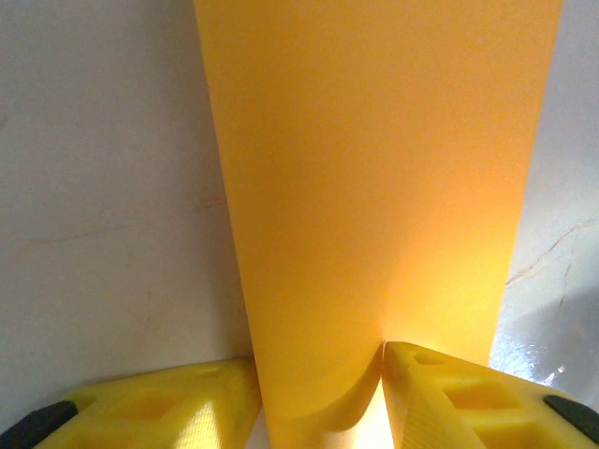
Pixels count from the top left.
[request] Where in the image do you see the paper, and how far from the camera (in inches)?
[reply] (373,187), 3.2 inches
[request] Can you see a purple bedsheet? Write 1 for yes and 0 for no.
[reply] 0
